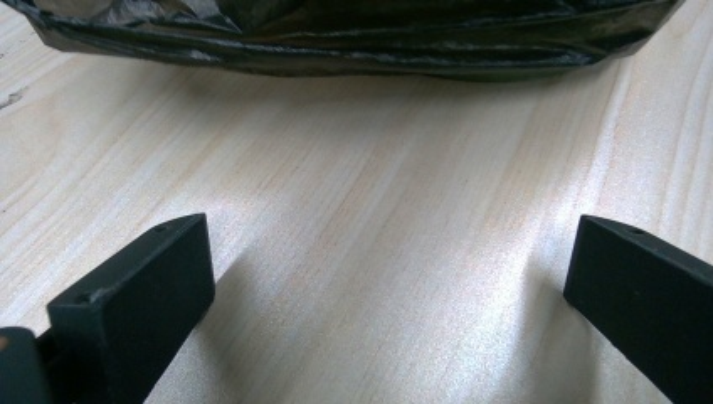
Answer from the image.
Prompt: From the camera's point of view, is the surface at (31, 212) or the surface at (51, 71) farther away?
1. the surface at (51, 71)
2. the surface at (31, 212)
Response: 1

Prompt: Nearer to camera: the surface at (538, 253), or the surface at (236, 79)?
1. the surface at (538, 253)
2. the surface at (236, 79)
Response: 1

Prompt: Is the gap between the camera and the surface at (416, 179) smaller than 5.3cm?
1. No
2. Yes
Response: 1

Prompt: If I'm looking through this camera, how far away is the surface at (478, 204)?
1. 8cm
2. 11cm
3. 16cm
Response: 2

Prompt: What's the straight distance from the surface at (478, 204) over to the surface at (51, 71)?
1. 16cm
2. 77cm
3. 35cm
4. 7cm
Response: 1

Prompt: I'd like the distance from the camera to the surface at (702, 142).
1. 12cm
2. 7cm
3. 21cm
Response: 1

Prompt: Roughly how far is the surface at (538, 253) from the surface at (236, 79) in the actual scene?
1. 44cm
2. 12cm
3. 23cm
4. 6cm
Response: 2

